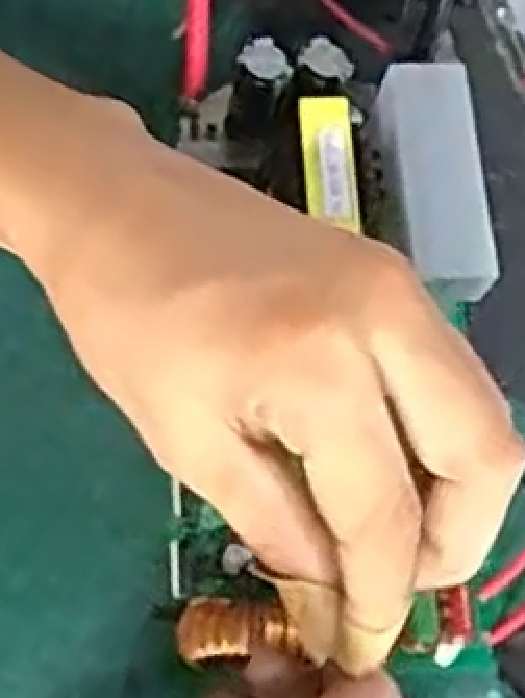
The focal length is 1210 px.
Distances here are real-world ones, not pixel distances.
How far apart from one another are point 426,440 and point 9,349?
165 mm

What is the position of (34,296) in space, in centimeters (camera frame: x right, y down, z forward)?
(-7.6, -1.7, 39.9)

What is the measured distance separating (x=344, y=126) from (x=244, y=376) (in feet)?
0.39

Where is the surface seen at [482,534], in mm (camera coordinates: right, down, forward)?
(50, 41, 290)

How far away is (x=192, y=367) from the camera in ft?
0.90

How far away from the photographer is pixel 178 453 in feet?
0.95

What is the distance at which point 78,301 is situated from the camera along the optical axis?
29.2 centimetres

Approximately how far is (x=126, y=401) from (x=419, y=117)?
0.13 m

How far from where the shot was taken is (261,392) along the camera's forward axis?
266 mm

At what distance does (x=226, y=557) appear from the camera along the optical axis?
0.37m

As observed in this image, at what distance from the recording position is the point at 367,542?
27.6cm

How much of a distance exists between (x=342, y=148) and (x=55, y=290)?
0.346 feet

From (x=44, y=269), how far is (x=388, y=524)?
0.10 metres

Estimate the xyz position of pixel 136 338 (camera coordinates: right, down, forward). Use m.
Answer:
(-0.029, -0.003, 0.282)

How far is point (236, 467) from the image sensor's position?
289 millimetres

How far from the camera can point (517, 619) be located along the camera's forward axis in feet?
1.20

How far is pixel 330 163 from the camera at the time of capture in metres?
0.35

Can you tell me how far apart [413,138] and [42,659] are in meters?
0.18
